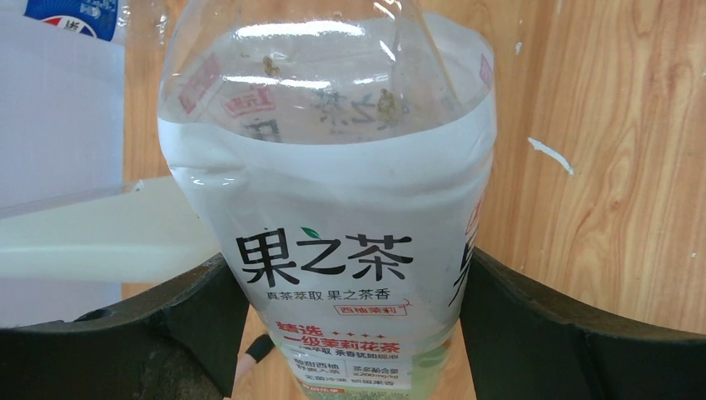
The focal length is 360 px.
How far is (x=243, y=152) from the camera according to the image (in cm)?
7.8

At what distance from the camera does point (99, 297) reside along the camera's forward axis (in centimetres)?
57.3

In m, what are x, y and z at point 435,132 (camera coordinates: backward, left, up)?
(-0.070, -0.015, 0.014)

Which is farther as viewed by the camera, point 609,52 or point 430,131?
point 609,52

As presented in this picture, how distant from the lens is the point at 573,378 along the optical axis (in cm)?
6.7

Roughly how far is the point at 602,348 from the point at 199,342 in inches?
3.44

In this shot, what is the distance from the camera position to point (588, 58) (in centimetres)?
20.5

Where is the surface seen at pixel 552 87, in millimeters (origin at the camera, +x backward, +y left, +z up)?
(-216, -117, 70)

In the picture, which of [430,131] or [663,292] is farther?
[663,292]

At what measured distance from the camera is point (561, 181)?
216mm

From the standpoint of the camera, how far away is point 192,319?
86mm

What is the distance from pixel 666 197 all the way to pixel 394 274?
18.0cm

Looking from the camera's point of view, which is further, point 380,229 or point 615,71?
point 615,71

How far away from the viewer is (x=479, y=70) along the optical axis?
0.081 metres

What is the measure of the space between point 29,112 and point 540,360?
65.0cm

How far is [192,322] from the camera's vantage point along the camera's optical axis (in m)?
0.086

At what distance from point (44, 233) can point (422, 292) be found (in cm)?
35.1
